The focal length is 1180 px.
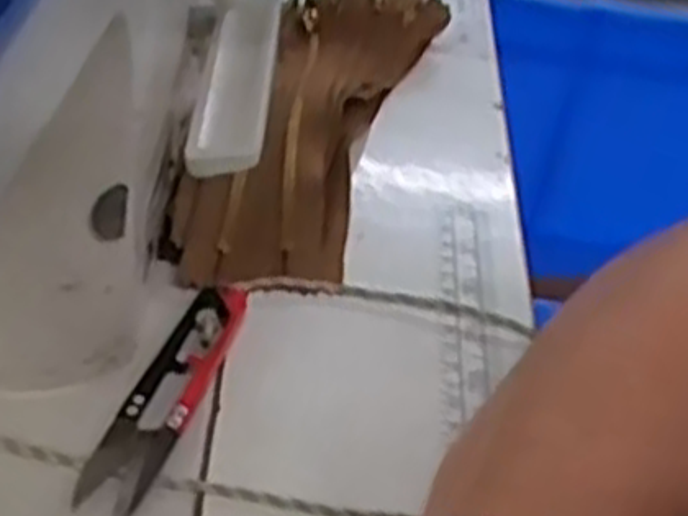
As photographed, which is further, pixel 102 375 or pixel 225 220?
pixel 225 220

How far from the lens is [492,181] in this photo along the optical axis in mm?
490

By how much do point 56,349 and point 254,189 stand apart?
11.4 centimetres

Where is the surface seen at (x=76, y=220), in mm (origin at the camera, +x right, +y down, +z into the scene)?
(-77, -11, 337)

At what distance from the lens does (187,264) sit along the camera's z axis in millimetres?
423

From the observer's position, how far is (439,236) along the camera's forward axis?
0.46 metres

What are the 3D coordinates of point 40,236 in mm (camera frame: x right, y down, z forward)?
(-89, -6, 340)

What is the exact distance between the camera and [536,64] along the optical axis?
863 millimetres

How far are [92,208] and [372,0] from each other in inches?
9.79

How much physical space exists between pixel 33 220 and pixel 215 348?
0.275ft

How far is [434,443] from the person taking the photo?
38.6 centimetres

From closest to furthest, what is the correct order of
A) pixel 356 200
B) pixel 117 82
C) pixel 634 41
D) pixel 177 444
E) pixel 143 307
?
pixel 117 82
pixel 177 444
pixel 143 307
pixel 356 200
pixel 634 41

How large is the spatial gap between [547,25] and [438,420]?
0.49 m

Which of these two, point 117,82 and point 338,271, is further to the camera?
point 338,271

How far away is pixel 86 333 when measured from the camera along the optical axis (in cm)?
36.3

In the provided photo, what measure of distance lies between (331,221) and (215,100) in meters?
0.08

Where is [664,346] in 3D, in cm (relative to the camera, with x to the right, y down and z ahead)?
(8.4, 2.3, 31.5)

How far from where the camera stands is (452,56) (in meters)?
0.58

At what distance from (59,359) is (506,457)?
14.4cm

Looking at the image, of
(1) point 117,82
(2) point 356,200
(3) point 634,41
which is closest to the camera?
(1) point 117,82

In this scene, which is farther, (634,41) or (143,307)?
(634,41)

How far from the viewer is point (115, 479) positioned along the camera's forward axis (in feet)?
1.13

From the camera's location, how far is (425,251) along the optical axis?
45.7 cm
